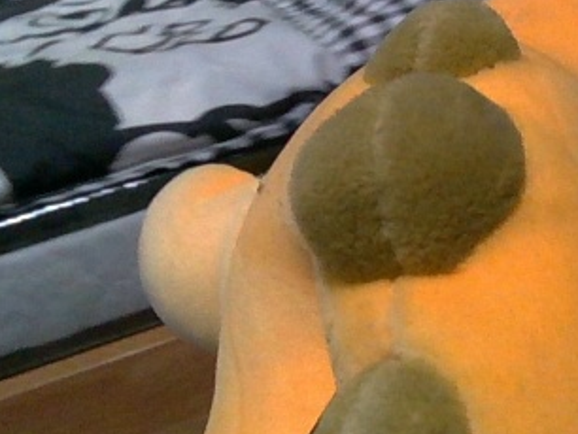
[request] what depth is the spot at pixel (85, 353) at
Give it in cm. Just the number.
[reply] 42.0
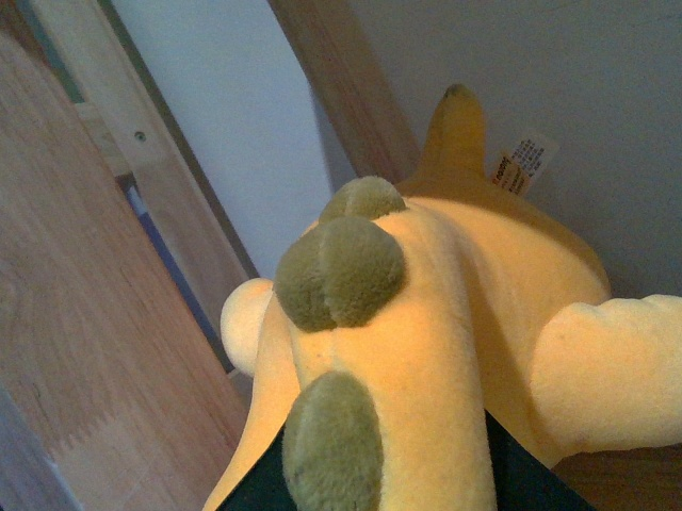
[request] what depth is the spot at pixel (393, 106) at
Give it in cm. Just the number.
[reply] 32.4
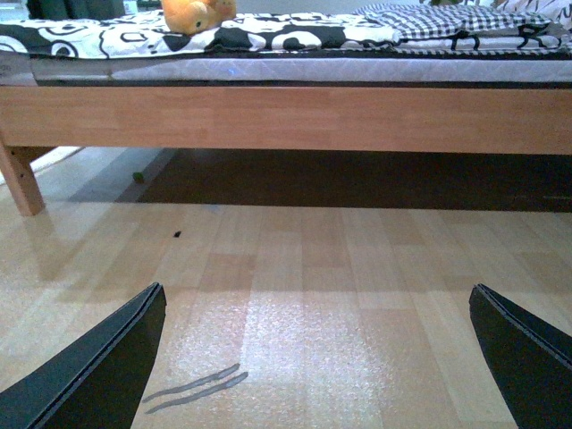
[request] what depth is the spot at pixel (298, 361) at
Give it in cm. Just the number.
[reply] 70.1
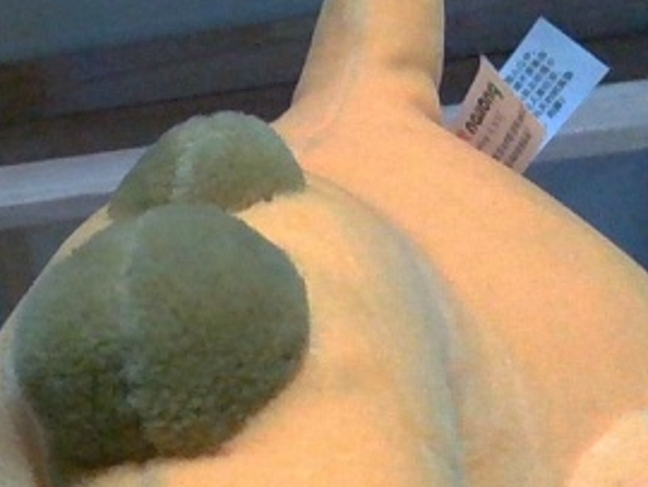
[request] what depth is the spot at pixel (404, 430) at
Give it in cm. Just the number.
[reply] 8.1
